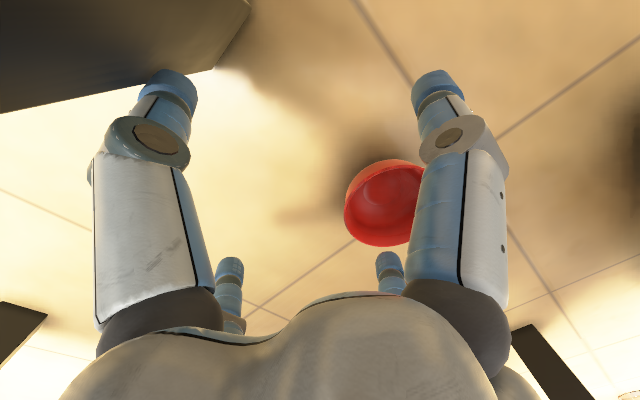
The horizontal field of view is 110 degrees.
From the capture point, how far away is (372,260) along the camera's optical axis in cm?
30.9

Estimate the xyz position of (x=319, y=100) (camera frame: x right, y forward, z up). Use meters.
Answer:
(0.000, 0.193, 0.085)

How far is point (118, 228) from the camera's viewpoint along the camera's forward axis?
1.98 inches

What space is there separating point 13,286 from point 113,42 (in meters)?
0.444

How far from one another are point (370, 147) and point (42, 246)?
0.391 meters

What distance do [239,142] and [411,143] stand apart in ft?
0.537

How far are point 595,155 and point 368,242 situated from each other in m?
0.257

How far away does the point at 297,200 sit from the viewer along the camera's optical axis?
24.8cm

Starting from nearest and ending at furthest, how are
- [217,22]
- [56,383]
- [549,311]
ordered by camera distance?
[217,22] → [549,311] → [56,383]

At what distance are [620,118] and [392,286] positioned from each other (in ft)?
0.928

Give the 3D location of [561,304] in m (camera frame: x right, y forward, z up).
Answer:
(0.429, 0.401, -0.186)

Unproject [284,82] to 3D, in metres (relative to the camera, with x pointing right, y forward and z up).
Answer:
(-0.029, 0.184, 0.096)

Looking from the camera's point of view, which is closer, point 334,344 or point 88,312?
point 334,344

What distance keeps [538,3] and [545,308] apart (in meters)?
0.483

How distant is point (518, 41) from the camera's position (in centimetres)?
17.7

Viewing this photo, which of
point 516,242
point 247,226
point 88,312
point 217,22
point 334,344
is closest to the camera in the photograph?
point 334,344

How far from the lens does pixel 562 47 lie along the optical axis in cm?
18.1

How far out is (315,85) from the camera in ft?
0.611

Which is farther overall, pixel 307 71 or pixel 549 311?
pixel 549 311

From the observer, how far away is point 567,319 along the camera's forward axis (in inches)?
17.05

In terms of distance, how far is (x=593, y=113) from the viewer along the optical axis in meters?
0.212

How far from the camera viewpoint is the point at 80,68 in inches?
2.53

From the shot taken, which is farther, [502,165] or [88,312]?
[88,312]
